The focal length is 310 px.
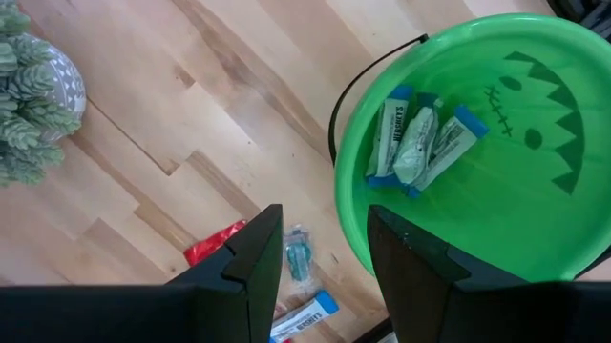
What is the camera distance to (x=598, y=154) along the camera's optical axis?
182 mm

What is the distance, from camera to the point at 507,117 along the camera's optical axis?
24.1 centimetres

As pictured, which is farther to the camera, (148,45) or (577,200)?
(148,45)

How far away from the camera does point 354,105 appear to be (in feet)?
0.937

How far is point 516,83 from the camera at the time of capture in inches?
8.16

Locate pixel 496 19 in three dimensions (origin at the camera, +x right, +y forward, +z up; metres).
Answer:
(0.091, 0.144, 0.071)

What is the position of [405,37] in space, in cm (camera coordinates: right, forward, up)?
(8.8, 27.0, 11.5)

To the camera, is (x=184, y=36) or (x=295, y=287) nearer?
(x=184, y=36)

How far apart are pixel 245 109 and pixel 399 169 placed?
149 mm

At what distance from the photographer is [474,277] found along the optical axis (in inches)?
2.35

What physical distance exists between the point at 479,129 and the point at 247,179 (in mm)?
214

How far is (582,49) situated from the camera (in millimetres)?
150

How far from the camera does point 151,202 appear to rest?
1.032ft

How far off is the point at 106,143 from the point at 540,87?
35.6 cm

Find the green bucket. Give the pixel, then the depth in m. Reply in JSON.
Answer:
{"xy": [535, 219], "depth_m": 0.213}

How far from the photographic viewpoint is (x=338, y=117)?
28.9 cm

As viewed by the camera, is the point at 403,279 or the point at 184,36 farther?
the point at 184,36

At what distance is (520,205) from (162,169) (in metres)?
0.310
